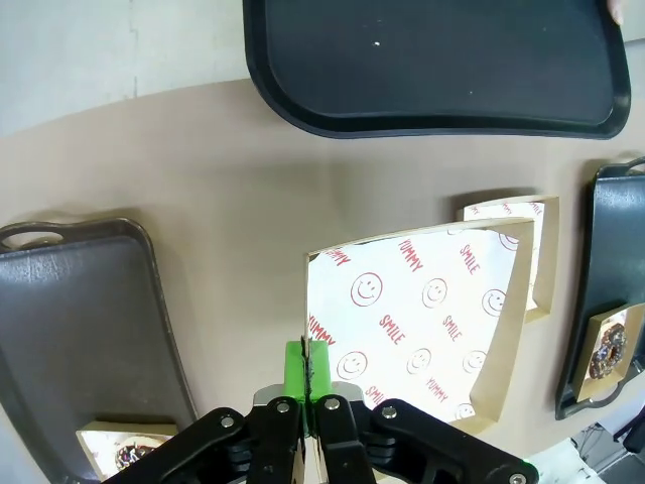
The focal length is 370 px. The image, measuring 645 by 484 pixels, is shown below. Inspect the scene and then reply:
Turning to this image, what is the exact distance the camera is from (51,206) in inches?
11.53

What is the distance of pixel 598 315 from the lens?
0.409 meters

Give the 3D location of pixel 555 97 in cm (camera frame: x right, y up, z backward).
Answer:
(20.3, 12.9, -24.4)

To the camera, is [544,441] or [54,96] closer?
[54,96]

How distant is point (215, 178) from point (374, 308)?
0.205 metres

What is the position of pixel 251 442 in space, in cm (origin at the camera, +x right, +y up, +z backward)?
(-1.8, -5.3, -9.0)

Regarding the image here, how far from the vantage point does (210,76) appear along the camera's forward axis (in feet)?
0.960

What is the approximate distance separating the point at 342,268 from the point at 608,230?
0.453m

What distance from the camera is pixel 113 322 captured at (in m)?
0.326

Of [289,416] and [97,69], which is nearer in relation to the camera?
[289,416]

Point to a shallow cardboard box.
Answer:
[423, 314]

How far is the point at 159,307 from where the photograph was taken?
1.076 feet

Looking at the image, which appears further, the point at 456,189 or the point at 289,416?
the point at 456,189

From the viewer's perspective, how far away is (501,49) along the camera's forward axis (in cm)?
23.0

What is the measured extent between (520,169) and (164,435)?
1.590 feet

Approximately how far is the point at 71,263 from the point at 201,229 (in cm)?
14.3

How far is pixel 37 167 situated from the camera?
0.282 metres

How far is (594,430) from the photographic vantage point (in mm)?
1855
